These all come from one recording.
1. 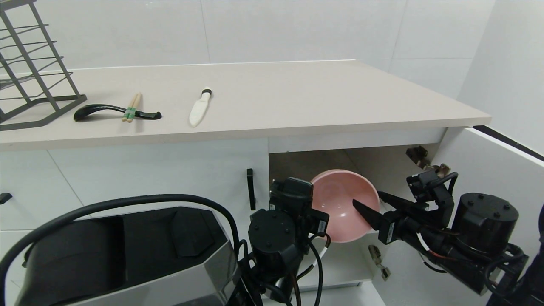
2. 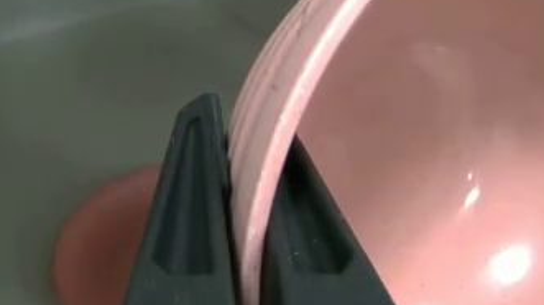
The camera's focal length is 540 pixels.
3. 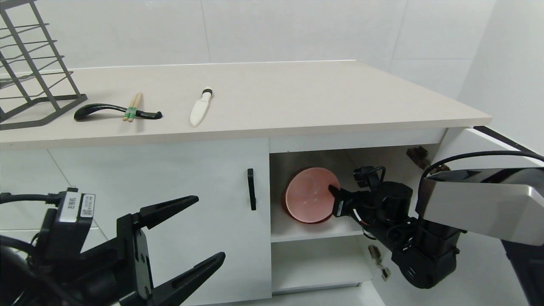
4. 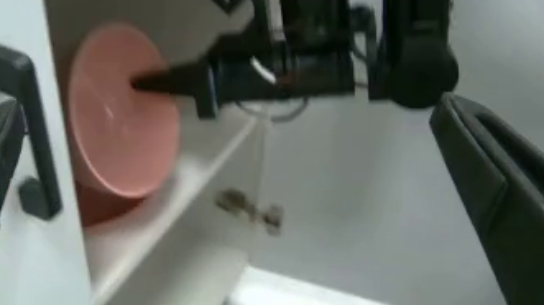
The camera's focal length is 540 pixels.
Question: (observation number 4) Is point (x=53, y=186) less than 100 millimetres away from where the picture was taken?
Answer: No.

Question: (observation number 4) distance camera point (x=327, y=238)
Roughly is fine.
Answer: 794 millimetres.

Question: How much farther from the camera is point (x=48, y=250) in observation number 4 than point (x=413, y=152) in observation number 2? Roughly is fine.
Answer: 131 millimetres.

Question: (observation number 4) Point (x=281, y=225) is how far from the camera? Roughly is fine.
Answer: 798 millimetres.

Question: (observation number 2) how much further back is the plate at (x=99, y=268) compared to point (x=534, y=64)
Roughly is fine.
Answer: 176 millimetres.

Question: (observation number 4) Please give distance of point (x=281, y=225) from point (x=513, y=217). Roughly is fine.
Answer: 697 millimetres.

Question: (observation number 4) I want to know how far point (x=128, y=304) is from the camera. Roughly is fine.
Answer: 741 millimetres.

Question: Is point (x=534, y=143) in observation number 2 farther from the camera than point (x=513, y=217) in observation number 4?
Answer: Yes.

